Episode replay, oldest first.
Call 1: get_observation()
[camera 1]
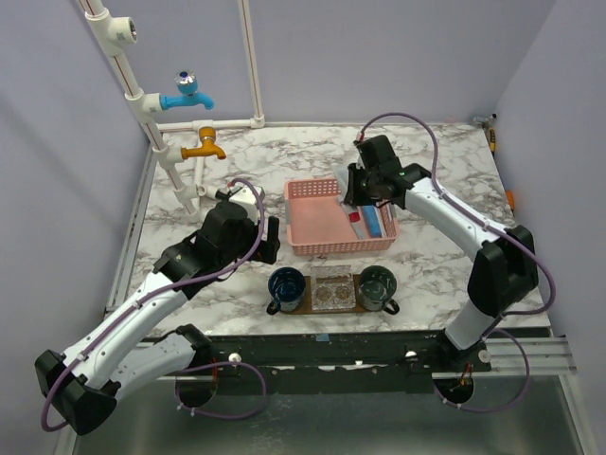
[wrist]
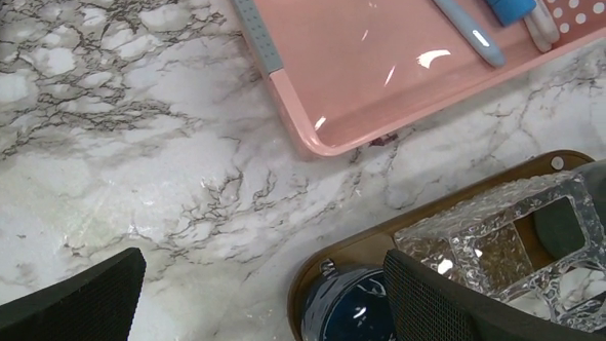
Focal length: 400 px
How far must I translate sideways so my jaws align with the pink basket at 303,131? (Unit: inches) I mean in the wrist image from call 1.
0.8 in right.
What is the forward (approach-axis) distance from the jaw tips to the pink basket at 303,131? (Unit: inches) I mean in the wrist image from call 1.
Approx. 4.7 in.
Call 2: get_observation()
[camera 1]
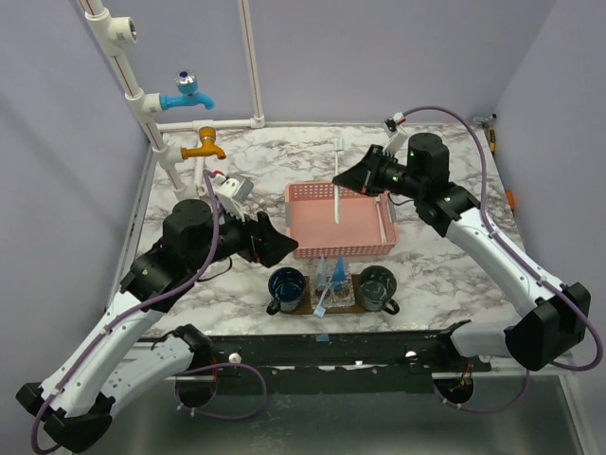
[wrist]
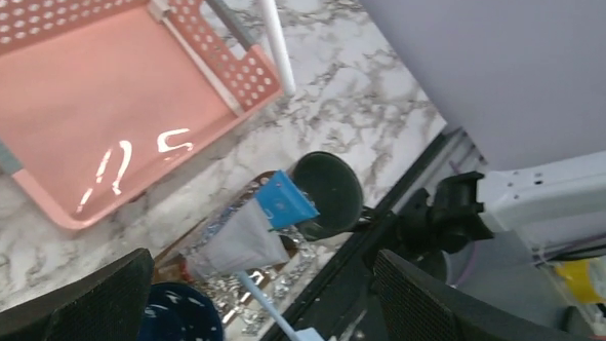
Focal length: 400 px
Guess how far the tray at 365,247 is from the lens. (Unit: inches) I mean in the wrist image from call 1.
Approx. 12.4 in.
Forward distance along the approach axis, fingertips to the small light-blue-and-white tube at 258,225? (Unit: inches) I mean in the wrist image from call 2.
Approx. 3.5 in.
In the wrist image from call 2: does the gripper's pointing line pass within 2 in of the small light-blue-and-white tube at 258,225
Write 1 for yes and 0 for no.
0
